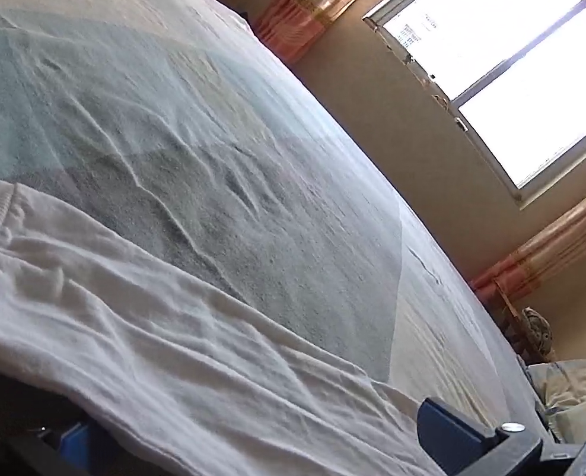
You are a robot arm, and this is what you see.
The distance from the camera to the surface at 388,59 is 234.8 centimeters.
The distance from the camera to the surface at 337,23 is 234.7 centimeters.
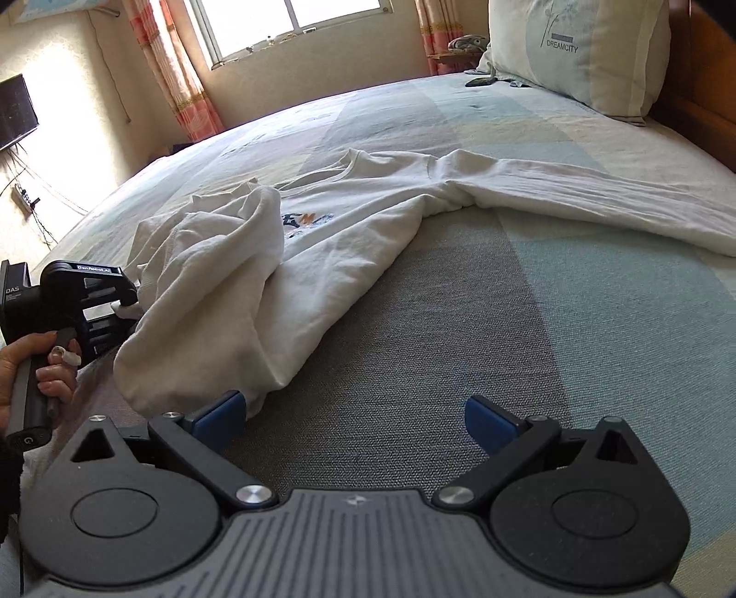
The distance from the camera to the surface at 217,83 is 204.5 centimeters.
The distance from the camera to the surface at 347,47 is 184.6 centimeters.
